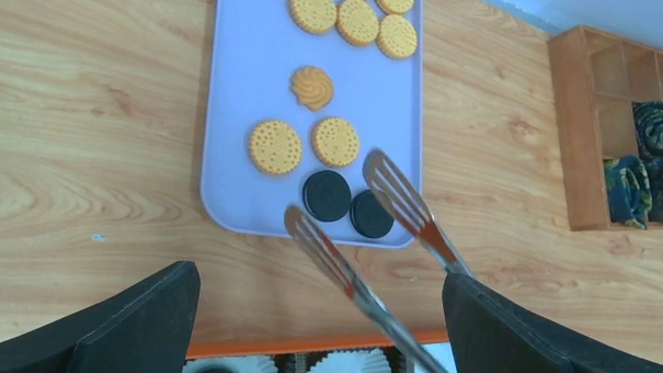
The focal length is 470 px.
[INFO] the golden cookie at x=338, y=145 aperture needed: 0.048 m
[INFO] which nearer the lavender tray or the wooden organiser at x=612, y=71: the lavender tray
